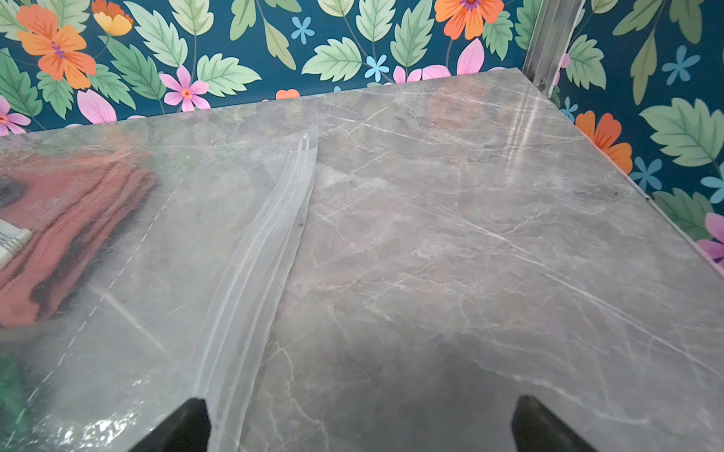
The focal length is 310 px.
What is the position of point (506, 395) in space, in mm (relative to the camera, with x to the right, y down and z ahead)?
(76, 83, 166)

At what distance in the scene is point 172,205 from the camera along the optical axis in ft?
0.910

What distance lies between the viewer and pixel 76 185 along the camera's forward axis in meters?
0.308

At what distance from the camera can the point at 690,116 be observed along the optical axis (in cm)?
27.0

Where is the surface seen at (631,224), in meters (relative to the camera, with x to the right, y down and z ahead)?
(0.195, 0.000, 0.236)

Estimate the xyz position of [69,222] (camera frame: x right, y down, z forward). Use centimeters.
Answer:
(-26.1, -0.2, 26.7)

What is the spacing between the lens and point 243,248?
240 mm

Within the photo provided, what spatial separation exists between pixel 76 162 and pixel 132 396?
11.87 inches

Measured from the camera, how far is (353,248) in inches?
9.23

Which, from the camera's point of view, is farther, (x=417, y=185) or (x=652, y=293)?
(x=417, y=185)

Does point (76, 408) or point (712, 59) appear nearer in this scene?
point (76, 408)

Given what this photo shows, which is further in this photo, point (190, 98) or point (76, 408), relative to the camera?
point (190, 98)

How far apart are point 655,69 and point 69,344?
501 millimetres

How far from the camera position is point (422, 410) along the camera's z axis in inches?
6.39

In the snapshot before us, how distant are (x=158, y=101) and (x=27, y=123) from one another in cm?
17.6

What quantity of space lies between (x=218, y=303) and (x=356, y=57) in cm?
30.9

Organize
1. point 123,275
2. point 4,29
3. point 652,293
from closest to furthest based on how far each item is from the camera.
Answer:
point 652,293
point 123,275
point 4,29

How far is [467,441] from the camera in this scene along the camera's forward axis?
15.3 cm

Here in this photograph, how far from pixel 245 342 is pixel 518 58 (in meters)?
0.431

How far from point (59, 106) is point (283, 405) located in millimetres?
461

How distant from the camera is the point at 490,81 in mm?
402

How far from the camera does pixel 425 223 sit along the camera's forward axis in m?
0.247

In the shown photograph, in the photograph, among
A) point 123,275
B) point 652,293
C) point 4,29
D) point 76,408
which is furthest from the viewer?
point 4,29
